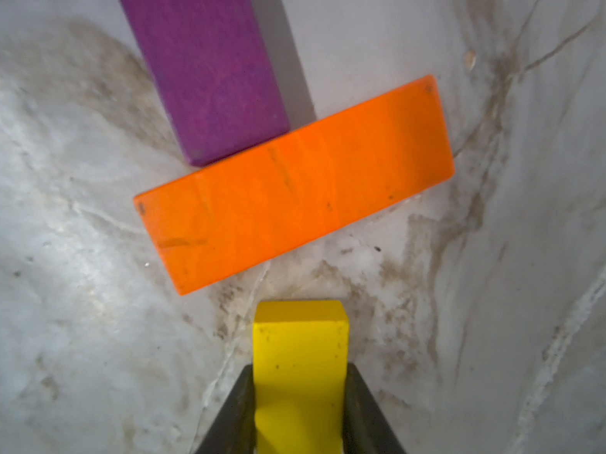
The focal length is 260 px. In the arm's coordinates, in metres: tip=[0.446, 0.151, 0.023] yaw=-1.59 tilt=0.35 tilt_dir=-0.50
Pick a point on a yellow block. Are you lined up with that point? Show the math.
Yellow block: at (300, 333)
Spot straight below the gripper: (301, 378)
Error right in the image: about -0.002 m
Error up in the image: about 0.023 m
Image right, in the arm's axes = (cos(yaw), sin(yaw)) = (cos(-1.59), sin(-1.59)) = (-0.019, -1.000)
Image up, in the arm's axes = (-sin(yaw), cos(yaw)) = (1.000, -0.019)
Move = error right * image right + error up * image up = -0.002 * (-0.019, -1.000) + 0.023 * (1.000, -0.019) = (0.023, 0.002) m
New position = tip + move = (0.446, 0.151) + (0.023, 0.002) = (0.469, 0.153) m
Distance to move = sqrt(0.023^2 + 0.002^2) = 0.023 m
Lined up (within 0.02 m)? 0.023 >= 0.02, so no
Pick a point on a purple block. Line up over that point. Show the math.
Purple block: at (206, 80)
Spot straight below the gripper: (301, 378)
Error right in the image: about -0.027 m
Error up in the image: about 0.090 m
Image right, in the arm's axes = (cos(yaw), sin(yaw)) = (cos(-1.59), sin(-1.59)) = (-0.019, -1.000)
Image up, in the arm's axes = (-sin(yaw), cos(yaw)) = (1.000, -0.019)
Move = error right * image right + error up * image up = -0.027 * (-0.019, -1.000) + 0.090 * (1.000, -0.019) = (0.091, 0.025) m
New position = tip + move = (0.446, 0.151) + (0.091, 0.025) = (0.537, 0.176) m
Distance to move = sqrt(0.091^2 + 0.025^2) = 0.094 m
Lined up before moving (within 0.02 m)? 0.094 >= 0.02, so no
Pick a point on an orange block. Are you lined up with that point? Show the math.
Orange block: at (291, 185)
Spot straight below the gripper: (301, 378)
Error right in the image: about -0.005 m
Error up in the image: about 0.065 m
Image right, in the arm's axes = (cos(yaw), sin(yaw)) = (cos(-1.59), sin(-1.59)) = (-0.019, -1.000)
Image up, in the arm's axes = (-sin(yaw), cos(yaw)) = (1.000, -0.019)
Move = error right * image right + error up * image up = -0.005 * (-0.019, -1.000) + 0.065 * (1.000, -0.019) = (0.065, 0.004) m
New position = tip + move = (0.446, 0.151) + (0.065, 0.004) = (0.511, 0.155) m
Distance to move = sqrt(0.065^2 + 0.004^2) = 0.065 m
Lined up (within 0.02 m)? 0.065 >= 0.02, so no
